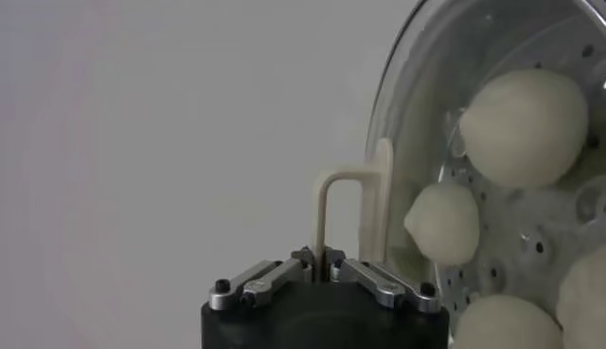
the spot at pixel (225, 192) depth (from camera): 18 inches
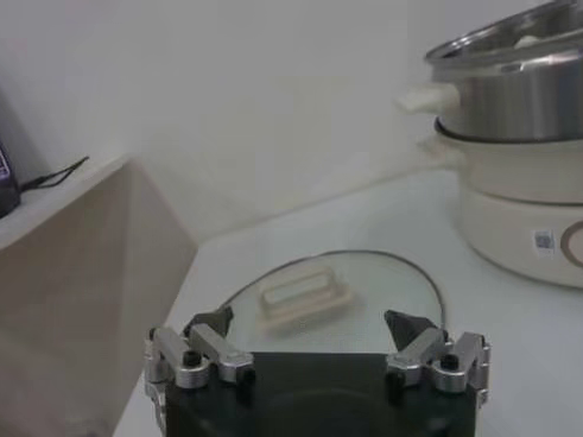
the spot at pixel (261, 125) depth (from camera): 27 inches
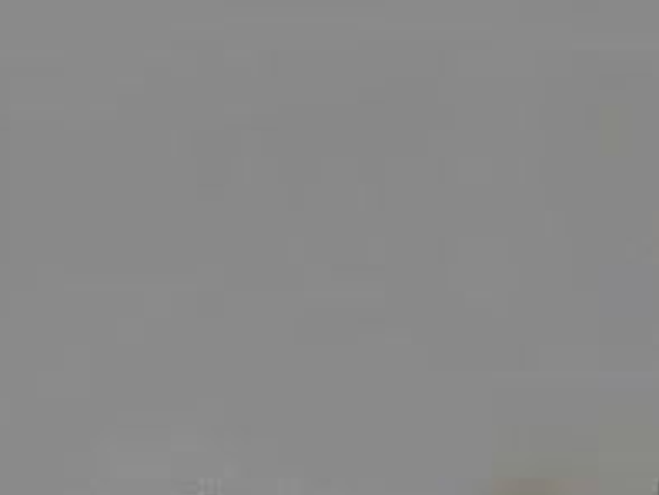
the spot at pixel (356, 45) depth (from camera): 23 inches
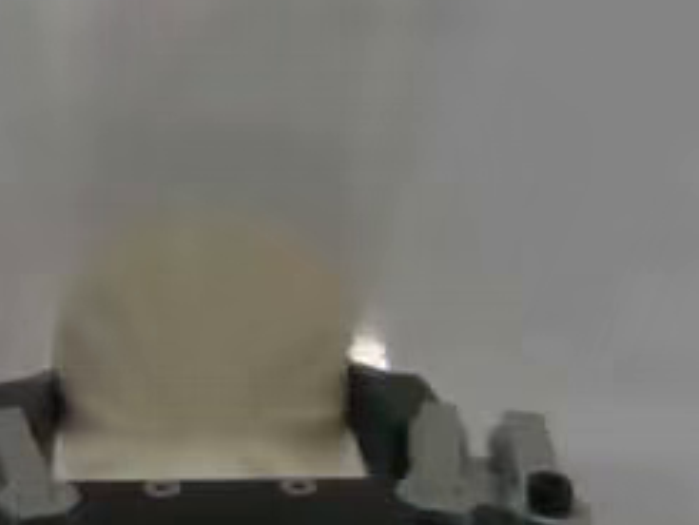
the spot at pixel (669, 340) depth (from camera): 10 inches
